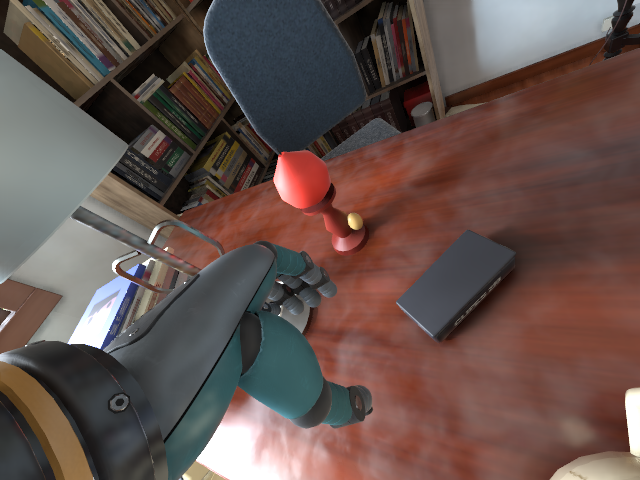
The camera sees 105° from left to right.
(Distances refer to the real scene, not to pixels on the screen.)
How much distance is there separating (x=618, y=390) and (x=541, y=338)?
4.7 cm

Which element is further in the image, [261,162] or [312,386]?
[261,162]

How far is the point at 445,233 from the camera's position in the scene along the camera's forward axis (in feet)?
0.995

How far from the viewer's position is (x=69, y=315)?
3.199 feet

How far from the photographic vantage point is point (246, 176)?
142.3 centimetres

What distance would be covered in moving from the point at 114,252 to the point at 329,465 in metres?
1.282

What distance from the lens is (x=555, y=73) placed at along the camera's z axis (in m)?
1.290

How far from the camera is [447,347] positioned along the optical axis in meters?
0.240

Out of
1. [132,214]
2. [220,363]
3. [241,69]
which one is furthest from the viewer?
[132,214]

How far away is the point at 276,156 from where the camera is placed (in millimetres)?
1814

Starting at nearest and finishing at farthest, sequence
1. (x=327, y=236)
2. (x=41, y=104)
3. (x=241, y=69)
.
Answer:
1. (x=41, y=104)
2. (x=327, y=236)
3. (x=241, y=69)

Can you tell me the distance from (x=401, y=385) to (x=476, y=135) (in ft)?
1.137

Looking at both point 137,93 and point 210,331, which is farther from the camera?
point 137,93

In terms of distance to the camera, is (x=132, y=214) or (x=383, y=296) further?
(x=132, y=214)

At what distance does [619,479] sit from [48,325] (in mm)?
1422

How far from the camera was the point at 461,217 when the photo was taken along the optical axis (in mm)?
303

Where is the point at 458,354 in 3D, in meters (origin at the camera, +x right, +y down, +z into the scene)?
(0.129, 0.107, 0.232)

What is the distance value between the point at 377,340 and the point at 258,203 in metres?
0.431

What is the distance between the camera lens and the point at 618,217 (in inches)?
8.81

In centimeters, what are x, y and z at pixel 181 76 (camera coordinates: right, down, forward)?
(-65.5, -77.3, 117.6)

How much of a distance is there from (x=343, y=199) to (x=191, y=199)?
1.055m

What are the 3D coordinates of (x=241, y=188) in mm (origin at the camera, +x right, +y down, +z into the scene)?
(-438, -287, 1387)

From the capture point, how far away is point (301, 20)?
0.812 meters
